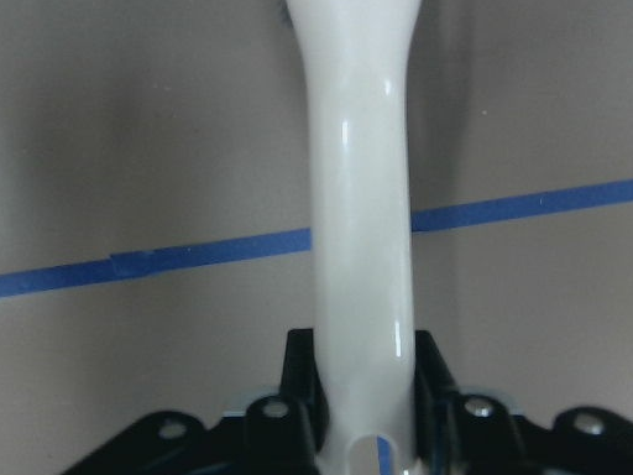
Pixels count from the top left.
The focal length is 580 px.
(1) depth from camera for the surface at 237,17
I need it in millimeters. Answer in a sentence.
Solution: Relative to the camera, the surface at 237,17 sits at a depth of 196 millimeters.
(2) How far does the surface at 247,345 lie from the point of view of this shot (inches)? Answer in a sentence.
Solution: The surface at 247,345 lies at roughly 9.8 inches from the camera.
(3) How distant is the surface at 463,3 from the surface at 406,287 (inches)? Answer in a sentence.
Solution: The real-world distance between the surface at 406,287 and the surface at 463,3 is approximately 4.7 inches.
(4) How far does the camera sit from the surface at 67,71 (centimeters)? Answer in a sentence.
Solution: In camera coordinates, the surface at 67,71 has a depth of 19.8 centimeters.
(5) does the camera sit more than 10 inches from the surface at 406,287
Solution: no
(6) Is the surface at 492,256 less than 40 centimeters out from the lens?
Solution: yes
